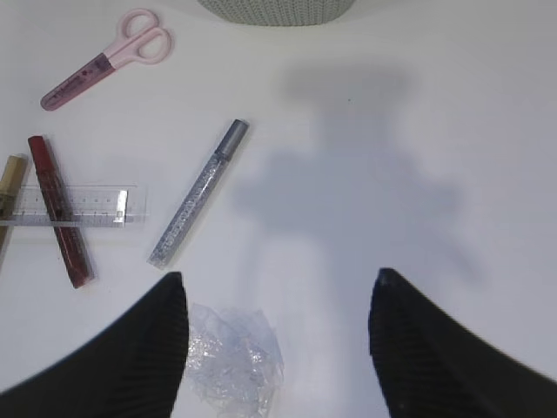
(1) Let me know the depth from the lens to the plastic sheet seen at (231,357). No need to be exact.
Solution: 312mm
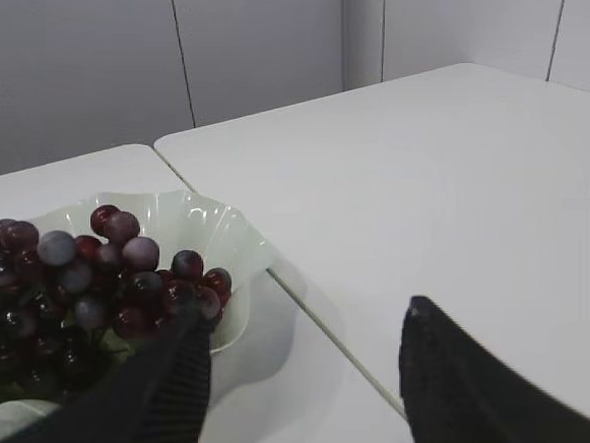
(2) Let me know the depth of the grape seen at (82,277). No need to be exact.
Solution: 273mm
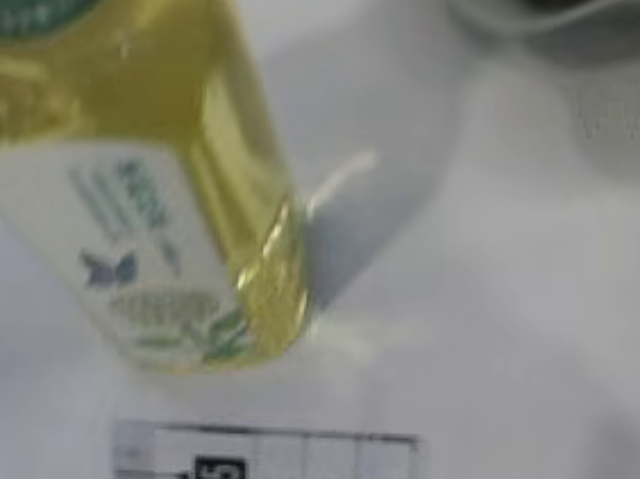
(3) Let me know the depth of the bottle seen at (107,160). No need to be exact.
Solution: 216mm
